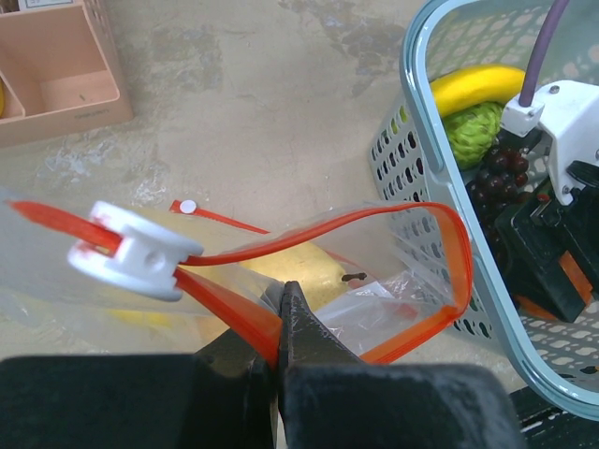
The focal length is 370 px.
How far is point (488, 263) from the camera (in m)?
0.223
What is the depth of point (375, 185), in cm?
39.7
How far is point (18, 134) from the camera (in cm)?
34.1
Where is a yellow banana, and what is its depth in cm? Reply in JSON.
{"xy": [471, 86], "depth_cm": 31.6}
